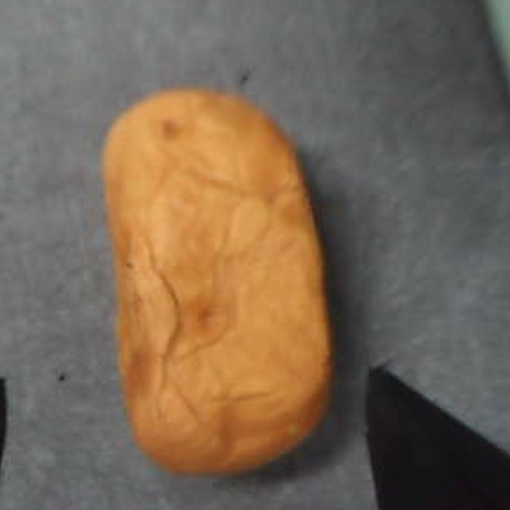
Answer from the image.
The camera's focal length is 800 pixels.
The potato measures 4.6 cm across.
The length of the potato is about 8.9 cm.
